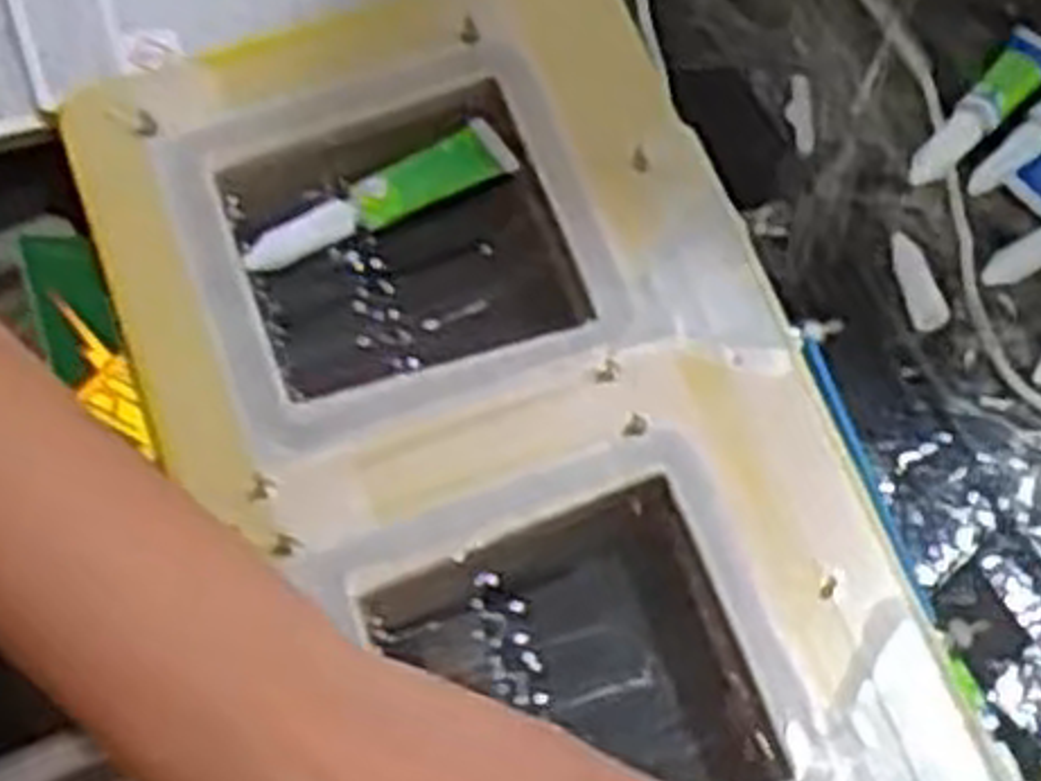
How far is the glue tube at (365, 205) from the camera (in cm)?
46.8
